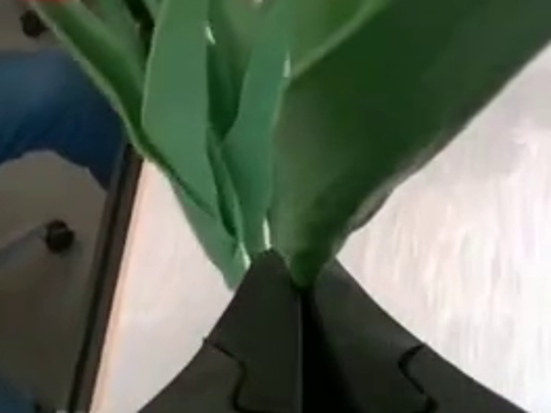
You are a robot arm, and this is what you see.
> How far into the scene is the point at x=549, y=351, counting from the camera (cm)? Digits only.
35.9
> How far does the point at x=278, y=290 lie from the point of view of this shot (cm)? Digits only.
9.0
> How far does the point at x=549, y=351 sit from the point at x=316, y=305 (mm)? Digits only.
311
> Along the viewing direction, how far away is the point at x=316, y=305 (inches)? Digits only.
3.4
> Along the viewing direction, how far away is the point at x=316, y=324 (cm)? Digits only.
8.3
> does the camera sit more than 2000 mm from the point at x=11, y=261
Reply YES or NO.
NO
